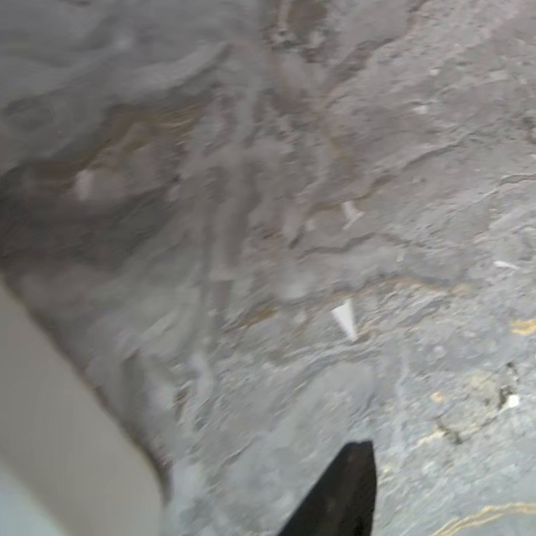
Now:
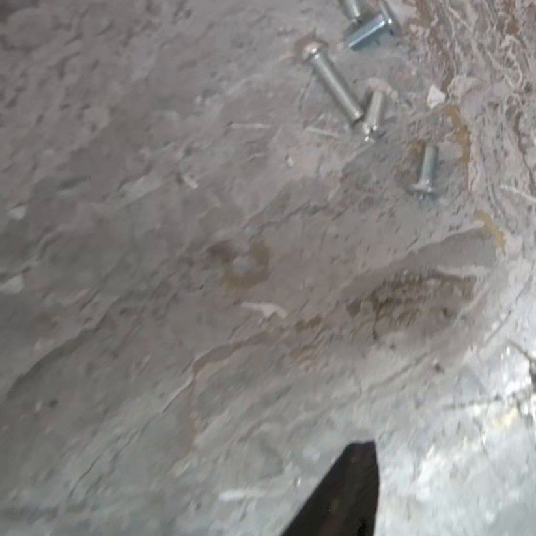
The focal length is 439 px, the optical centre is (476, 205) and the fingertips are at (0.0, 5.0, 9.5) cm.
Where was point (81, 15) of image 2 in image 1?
out of view
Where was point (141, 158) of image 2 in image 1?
[501, 60]
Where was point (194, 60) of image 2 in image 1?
out of view
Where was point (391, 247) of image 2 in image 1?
out of view
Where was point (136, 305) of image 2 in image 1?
[479, 139]
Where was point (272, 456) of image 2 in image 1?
[528, 247]
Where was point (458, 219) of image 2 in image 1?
out of view
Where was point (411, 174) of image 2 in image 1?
out of view
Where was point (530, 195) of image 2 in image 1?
out of view
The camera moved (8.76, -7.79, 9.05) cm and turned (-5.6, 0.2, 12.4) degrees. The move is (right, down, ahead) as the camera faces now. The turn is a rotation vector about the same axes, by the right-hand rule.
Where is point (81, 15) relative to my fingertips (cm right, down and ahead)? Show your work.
Match in image 1: out of view, so can't triangulate
Depth by eye ≈ 11.8 cm
Right of the camera ≈ -10.7 cm
Down from the camera ≈ -4.8 cm
Offset = (right, down, depth) − fingertips = (-10.7, -4.8, 11.8) − (0.0, 5.0, 9.5) = (-10.7, -9.8, 2.3) cm
Between the fingers? no
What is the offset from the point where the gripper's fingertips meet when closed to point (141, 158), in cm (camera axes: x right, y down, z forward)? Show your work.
Match in image 1: (501, 60)
Lens distortion: small
Corrected for the turn = (501, 60) rotated by (5.6, -0.2, -12.4) degrees = (463, 9)
Disparity in x = 463 − 141 = 322 px
Pixels from centre = 463 − 476 = -13 px
Depth = (focal length × move right − pixels from centre × move ahead) / disparity = (439 × 8.76 − (-13) × 9.05) / 322 = (3845.64 − (-117.65)) / 322 = 3963.29 / 322 = 12.3 cm
Right of the camera = (x − centre x) × depth / focal length = (141 − 476) × 12.3 / 439 = -9.4 cm
Down from the camera = (y − centre y) × depth / focal length = (158 − 205) × 12.3 / 439 = -1.3 cm
Offset = (right, down, depth) − fingertips = (-9.4, -1.3, 12.3) − (0.0, 5.0, 9.5) = (-9.4, -6.3, 2.8) cm
Between the fingers? no
